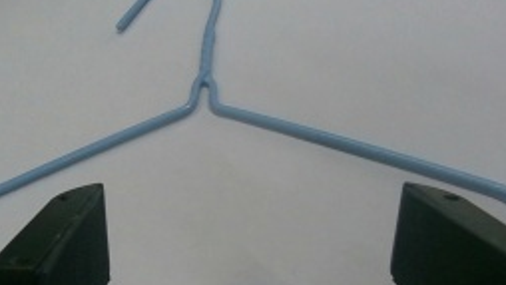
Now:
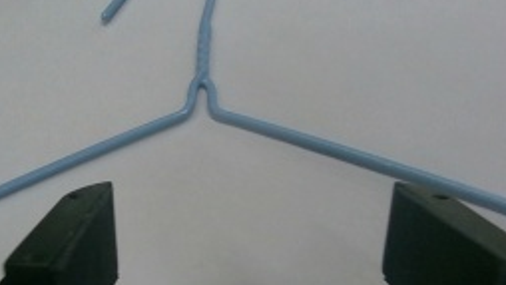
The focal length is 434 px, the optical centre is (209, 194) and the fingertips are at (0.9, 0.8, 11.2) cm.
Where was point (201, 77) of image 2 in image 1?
[204, 76]
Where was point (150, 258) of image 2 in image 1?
[150, 239]
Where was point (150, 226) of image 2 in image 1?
[152, 210]
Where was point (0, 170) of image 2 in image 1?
[22, 162]
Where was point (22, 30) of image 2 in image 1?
[47, 41]
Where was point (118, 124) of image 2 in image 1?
[127, 120]
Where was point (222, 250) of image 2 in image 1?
[218, 231]
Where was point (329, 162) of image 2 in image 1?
[322, 150]
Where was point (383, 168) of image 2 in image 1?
[374, 155]
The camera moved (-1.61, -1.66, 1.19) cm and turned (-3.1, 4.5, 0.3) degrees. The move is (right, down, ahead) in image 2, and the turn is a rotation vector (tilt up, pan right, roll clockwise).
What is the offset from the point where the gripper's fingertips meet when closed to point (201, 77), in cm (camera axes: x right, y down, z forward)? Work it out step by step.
Same point in image 1: (204, 76)
Lens distortion: small
Corrected for the turn = (204, 76) rotated by (3.1, -4.5, -0.3) degrees = (169, 50)
Disparity in x = 169 - 201 = -32 px
Pixels from centre = 169 - 209 = -40 px
Depth = (focal length * move right - pixels from centre * move ahead) / disparity = (434 * (-1.61) - (-40) * 1.19) / (-32) = (-698.74 - (-47.6)) / (-32) = -651.14 / (-32) = 20.3 cm
Right of the camera = (x - centre x) * depth / focal length = (201 - 209) * 20.3 / 434 = -0.4 cm
Down from the camera = (y - centre y) * depth / focal length = (77 - 194) * 20.3 / 434 = -5.5 cm
From the fingertips = (right, down, depth) - fingertips = (-0.4, -5.5, 20.3) - (0.9, 0.8, 11.2) = (-1.3, -6.3, 9.1) cm
Between the fingers? no
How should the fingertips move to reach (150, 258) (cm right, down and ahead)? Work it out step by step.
Same point in image 1: (150, 239)
Lens distortion: small
Corrected for the turn = (150, 239) rotated by (3.1, -4.5, -0.3) degrees = (115, 216)
Disparity in y = 216 - 258 = -42 px
Pixels from centre = 216 - 194 = 22 px
Depth = (focal length * move down - pixels from centre * move ahead) / disparity = (434 * (-1.66) - 22 * 1.19) / (-42) = (-720.44 - 26.18) / (-42) = -746.62 / (-42) = 17.8 cm
Right of the camera = (x - centre x) * depth / focal length = (150 - 209) * 17.8 / 434 = -2.4 cm
Down from the camera = (y - centre y) * depth / focal length = (258 - 194) * 17.8 / 434 = 2.6 cm
From the fingertips = (right, down, depth) - fingertips = (-2.4, 2.6, 17.8) - (0.9, 0.8, 11.2) = (-3.3, 1.8, 6.6) cm
Between the fingers? no
